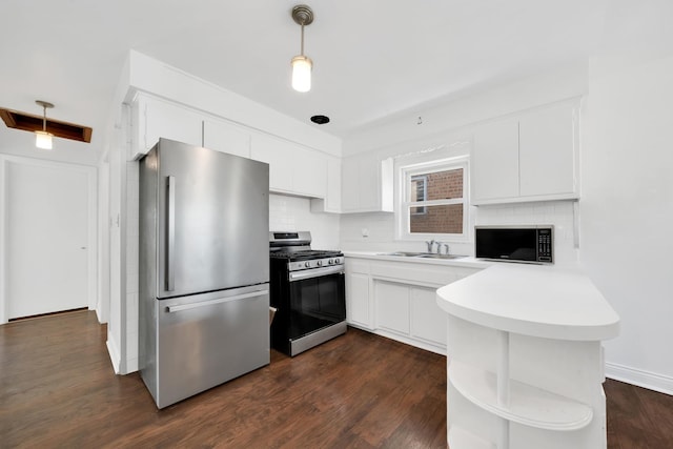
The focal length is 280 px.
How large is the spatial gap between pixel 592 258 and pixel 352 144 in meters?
2.78

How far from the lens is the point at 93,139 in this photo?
144 inches

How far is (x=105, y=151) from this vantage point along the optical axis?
360 centimetres

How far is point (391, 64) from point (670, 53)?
1994 mm

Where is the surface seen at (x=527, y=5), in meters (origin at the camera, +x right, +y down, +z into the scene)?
(1.12, -1.29, 1.63)

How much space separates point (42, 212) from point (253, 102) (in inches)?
148

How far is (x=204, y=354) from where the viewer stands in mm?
2004

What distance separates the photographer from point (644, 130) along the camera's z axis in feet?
6.97

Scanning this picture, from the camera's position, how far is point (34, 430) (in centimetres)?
166

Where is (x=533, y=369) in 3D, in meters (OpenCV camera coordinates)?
(0.76, 0.56, 1.07)

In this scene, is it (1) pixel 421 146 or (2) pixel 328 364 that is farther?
(1) pixel 421 146

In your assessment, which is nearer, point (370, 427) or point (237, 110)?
point (370, 427)

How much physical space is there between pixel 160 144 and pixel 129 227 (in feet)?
3.04

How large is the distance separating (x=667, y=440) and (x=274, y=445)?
7.21 ft

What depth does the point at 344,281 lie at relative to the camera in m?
3.27

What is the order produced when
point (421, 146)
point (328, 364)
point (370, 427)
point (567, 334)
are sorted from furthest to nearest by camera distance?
point (421, 146) → point (328, 364) → point (370, 427) → point (567, 334)

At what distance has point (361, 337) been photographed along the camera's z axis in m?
3.09

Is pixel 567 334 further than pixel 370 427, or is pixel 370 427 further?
pixel 370 427

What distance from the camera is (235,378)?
220cm

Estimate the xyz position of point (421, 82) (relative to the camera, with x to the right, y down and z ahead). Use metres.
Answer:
(0.76, -1.27, 2.48)

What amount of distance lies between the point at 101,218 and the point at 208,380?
330 cm

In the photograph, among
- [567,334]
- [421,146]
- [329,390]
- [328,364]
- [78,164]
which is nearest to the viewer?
[567,334]

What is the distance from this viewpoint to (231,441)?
1560 mm
